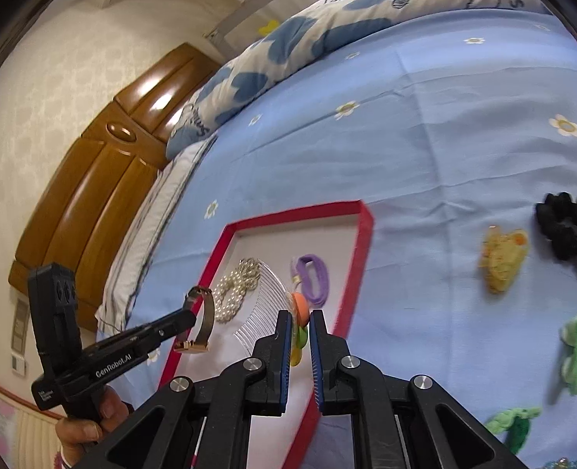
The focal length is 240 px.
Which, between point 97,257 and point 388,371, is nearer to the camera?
point 388,371

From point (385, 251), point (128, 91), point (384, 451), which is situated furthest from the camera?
point (128, 91)

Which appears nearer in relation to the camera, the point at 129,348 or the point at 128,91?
the point at 129,348

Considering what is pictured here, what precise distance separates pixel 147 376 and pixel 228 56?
6.002ft

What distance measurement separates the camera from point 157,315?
400 millimetres

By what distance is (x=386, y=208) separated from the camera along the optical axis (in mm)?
204

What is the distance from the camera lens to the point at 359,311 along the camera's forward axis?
0.556 ft

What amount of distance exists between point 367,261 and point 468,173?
12.4cm

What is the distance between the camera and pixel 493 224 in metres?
0.130

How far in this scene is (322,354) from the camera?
7.9cm

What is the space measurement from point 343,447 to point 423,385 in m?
0.111

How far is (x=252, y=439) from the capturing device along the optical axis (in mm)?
148

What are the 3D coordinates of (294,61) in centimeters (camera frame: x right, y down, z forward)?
(1.4, -56.5, 62.7)

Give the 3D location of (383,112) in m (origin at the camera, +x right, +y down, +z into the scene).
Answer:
(0.127, -0.171, 0.279)

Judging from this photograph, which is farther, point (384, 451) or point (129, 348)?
point (129, 348)

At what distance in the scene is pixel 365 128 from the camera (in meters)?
0.286

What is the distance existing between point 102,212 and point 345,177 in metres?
1.039

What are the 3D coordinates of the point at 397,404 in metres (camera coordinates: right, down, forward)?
(0.035, 0.054, 0.057)

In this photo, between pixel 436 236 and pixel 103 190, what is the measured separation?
1.174m

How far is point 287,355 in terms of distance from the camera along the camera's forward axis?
0.081 meters

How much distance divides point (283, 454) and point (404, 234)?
0.205 m

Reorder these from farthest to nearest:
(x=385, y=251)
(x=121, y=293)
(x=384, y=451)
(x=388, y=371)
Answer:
(x=121, y=293) → (x=385, y=251) → (x=388, y=371) → (x=384, y=451)

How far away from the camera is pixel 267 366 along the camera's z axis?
76mm
